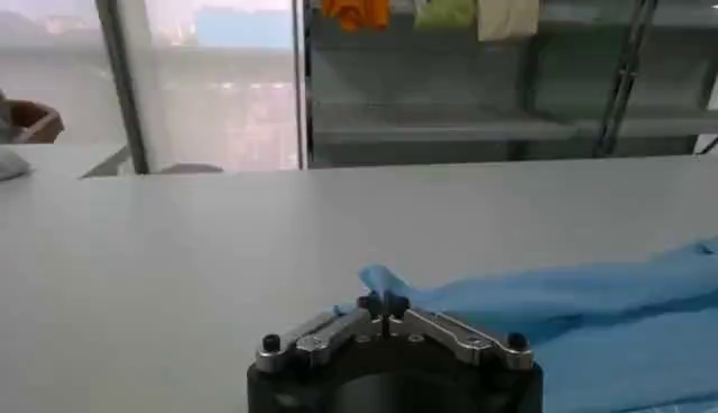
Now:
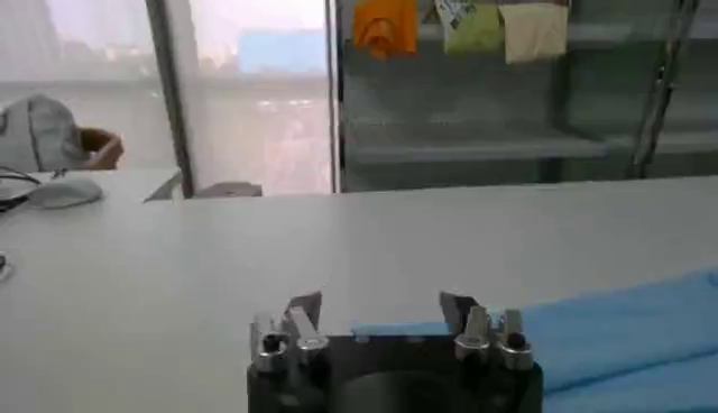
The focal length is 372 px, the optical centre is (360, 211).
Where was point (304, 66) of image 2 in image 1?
[269, 44]
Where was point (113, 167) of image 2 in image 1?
[49, 143]
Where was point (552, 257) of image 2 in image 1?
[538, 234]
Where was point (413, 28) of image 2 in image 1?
[384, 0]
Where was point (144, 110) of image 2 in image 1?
[88, 84]
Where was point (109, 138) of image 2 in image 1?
[44, 113]
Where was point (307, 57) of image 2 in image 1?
[272, 35]
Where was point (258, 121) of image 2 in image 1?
[218, 99]
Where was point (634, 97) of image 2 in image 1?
[597, 82]
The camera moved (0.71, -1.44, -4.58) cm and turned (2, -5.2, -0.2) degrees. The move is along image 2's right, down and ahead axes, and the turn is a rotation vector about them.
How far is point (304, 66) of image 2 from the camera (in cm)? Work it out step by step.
Match in image 1: (269, 44)
Lens distortion: small
With the camera's turn undone = (269, 44) rotated by (-2, 5.2, 0.2) degrees = (306, 62)
Disparity in y = 62 − 66 = -4 px, too small to triangulate
Depth by eye ≈ 156.7 cm
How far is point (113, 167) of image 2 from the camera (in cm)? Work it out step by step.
Match in image 1: (49, 143)
Lens distortion: small
With the camera's turn undone = (49, 143) rotated by (-2, 5.2, 0.2) degrees = (104, 159)
Disparity in x = 104 − 113 = -9 px, too small to triangulate
Depth by eye ≈ 125.6 cm
